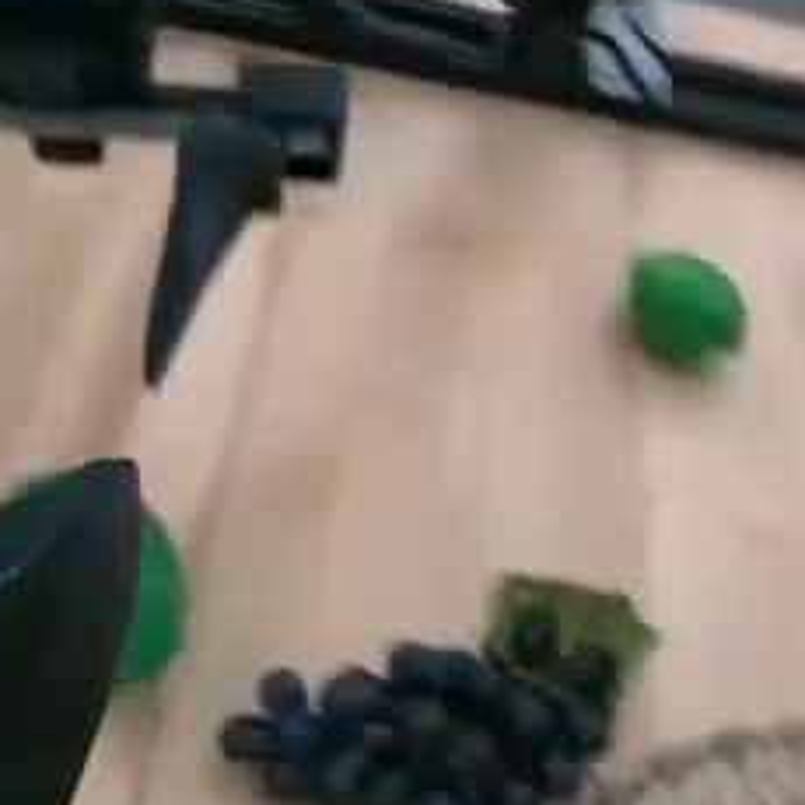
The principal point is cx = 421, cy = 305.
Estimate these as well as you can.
Along the camera axes (x right, y down, z forward), how far is the green lime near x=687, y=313 from the camera in each direction? Give signed values in m. (0.130, 0.003, 0.557)
